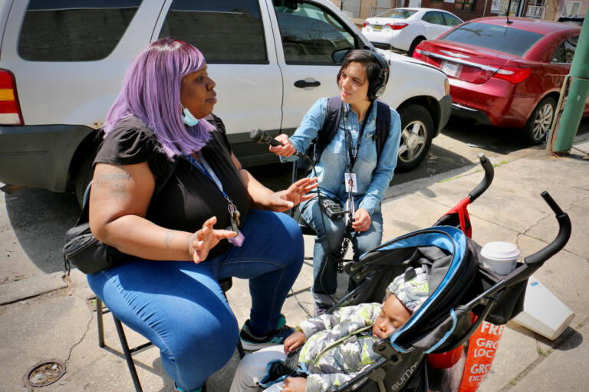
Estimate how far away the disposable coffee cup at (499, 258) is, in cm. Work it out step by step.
Endpoints: (479, 257), (519, 257)
True span ~ 15.0 cm
Span in the image = 519 - 479 = 40 px
Focal length ~ 440 px
Distance from the camera = focal length * true span / span in the image = 440 * 15.0 / 40 = 165.0 cm
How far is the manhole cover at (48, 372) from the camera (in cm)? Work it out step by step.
Endpoints: (25, 380), (66, 367)
True span ~ 21.9 cm
Span in the image = sqrt((66 - 25)**2 + (380 - 367)**2) = 43 px
Distance from the camera = focal length * true span / span in the image = 440 * 21.9 / 43 = 224.1 cm
